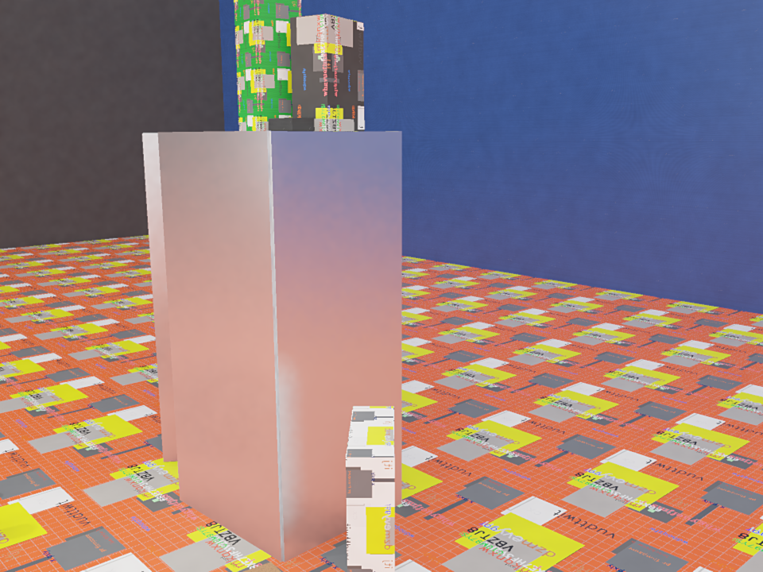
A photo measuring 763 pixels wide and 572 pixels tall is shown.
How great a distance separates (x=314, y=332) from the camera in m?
1.043

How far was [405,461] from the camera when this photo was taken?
1.388 meters

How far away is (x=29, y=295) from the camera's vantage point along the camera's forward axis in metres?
2.851

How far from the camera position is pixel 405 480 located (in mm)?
1311

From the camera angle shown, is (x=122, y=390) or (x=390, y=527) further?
(x=122, y=390)

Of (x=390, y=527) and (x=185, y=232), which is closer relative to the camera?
(x=390, y=527)

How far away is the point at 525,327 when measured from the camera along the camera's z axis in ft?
7.703

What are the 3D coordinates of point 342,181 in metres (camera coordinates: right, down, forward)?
(-0.054, -0.144, 1.042)

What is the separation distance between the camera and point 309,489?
107.6cm

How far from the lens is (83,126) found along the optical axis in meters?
4.249

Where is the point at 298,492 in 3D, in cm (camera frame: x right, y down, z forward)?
(-11.6, 28.8, 106.1)

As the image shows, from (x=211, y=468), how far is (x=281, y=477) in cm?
17.6

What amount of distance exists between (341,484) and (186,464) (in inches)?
10.54

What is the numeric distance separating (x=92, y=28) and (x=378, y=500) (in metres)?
4.070

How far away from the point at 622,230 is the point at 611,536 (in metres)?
1.904

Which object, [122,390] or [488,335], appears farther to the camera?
[488,335]

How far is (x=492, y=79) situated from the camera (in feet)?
10.524
